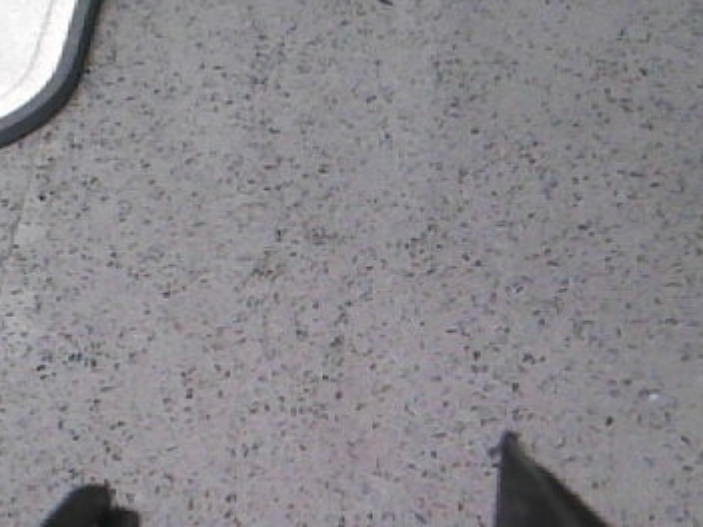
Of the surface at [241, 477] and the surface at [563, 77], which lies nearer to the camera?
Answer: The surface at [241, 477].
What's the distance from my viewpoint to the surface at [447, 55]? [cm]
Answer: 37.2 centimetres.
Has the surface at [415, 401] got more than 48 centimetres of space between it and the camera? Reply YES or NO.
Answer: NO.
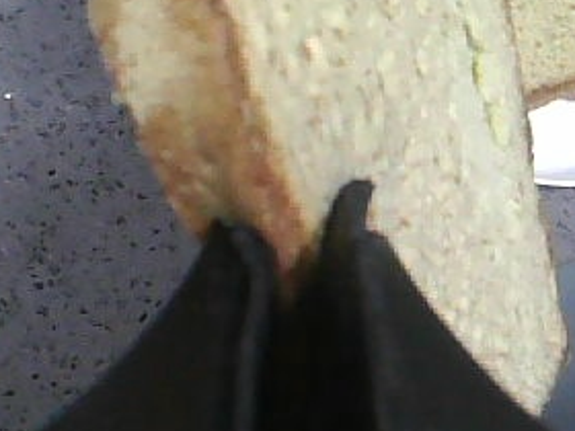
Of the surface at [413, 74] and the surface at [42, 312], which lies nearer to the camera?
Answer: The surface at [413, 74].
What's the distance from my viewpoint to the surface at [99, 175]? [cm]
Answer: 27.5 centimetres.
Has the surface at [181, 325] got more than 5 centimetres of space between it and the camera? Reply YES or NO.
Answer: YES.
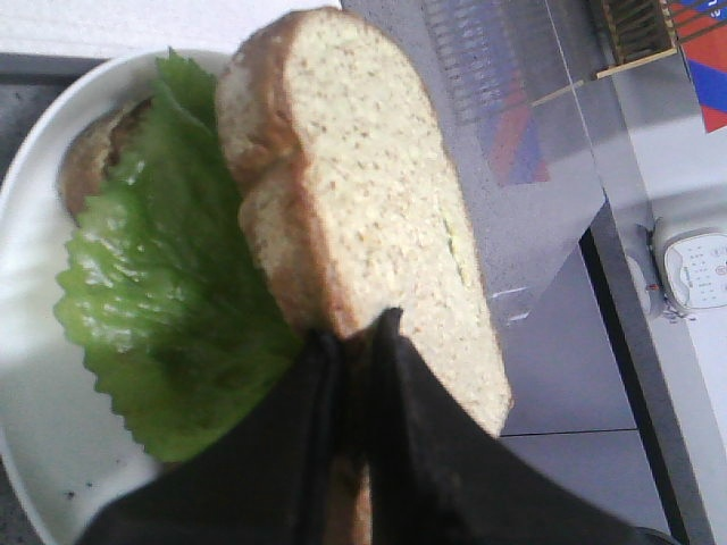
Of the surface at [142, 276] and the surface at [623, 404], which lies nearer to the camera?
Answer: The surface at [142, 276].
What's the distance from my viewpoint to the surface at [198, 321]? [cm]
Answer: 13.4 centimetres.
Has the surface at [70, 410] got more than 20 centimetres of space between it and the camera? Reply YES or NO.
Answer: NO.
